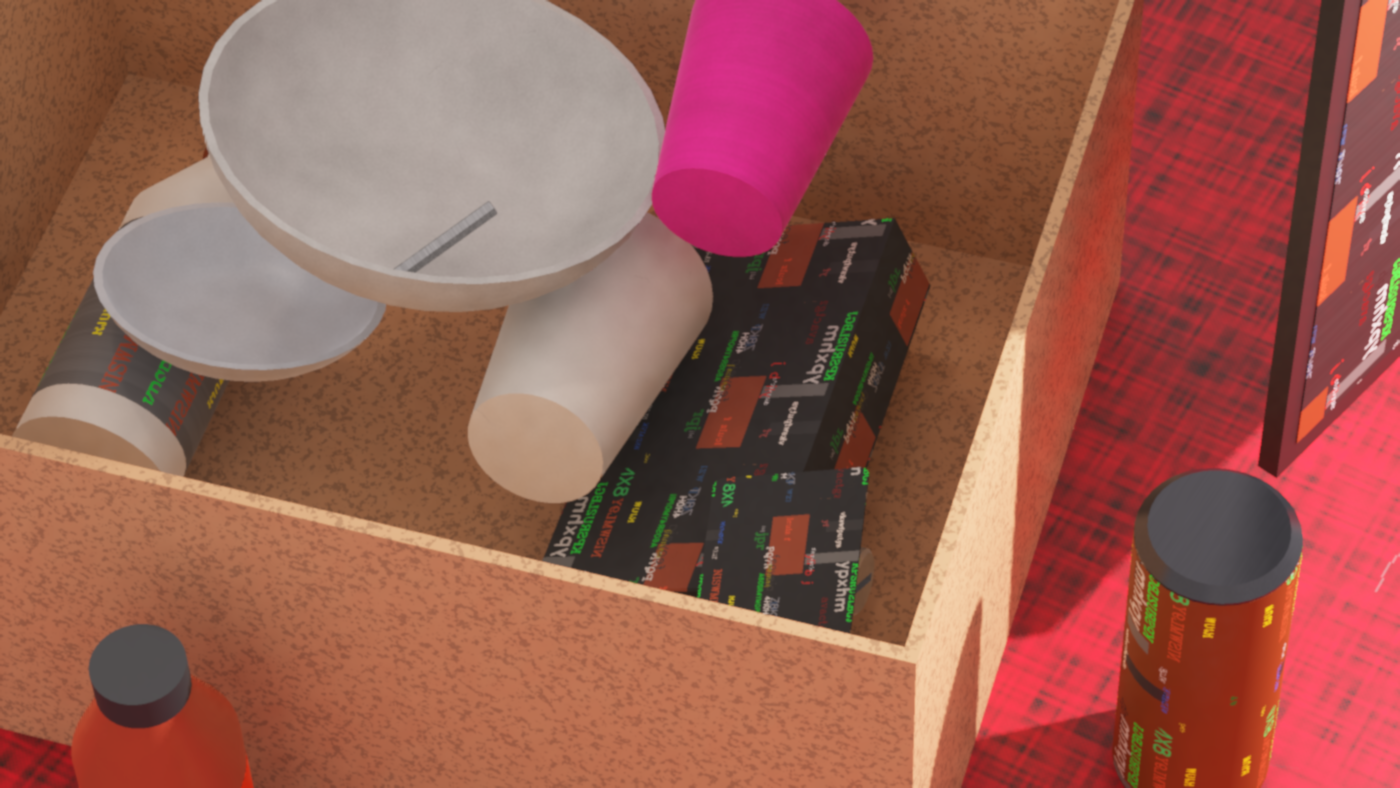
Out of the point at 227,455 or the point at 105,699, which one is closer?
the point at 105,699

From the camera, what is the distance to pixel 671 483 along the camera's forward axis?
4.564ft

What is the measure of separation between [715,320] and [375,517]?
0.140 m

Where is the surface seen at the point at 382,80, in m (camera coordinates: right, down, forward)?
(-0.112, -0.110, 1.425)

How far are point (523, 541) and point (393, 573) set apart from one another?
0.194m

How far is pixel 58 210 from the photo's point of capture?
1539 mm

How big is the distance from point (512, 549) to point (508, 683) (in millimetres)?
164

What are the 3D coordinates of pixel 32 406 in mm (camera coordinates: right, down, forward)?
(-233, 4, 1417)

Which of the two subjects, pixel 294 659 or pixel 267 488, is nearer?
pixel 294 659

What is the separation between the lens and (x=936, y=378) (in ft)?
4.850

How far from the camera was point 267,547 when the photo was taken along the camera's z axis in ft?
4.123

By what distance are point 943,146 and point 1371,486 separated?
197 mm

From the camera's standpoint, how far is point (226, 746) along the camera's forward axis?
49.77 inches

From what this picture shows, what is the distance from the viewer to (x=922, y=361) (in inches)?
58.40

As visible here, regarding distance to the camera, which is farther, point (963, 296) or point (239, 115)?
point (963, 296)

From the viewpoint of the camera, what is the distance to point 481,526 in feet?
4.731

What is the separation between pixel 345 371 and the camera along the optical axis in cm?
148.7

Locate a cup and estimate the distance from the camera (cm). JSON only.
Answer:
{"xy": [754, 117], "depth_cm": 134.0}
